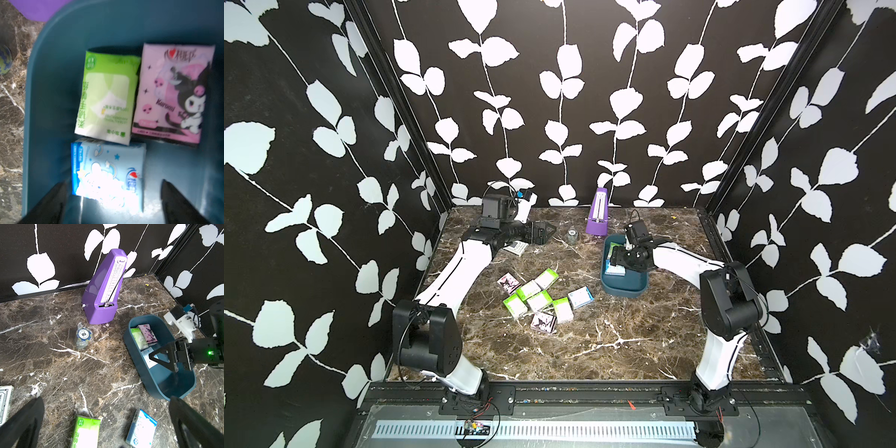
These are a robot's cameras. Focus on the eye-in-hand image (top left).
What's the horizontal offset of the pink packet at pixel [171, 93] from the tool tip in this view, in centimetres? Right by 4.3 centimetres
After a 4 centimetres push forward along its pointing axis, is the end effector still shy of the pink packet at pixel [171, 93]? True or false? False
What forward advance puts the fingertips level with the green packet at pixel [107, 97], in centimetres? Roughly 3.9 centimetres
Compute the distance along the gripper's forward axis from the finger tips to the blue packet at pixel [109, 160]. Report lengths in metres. Roughly 0.023 metres
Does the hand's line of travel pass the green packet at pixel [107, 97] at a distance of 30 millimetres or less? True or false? False
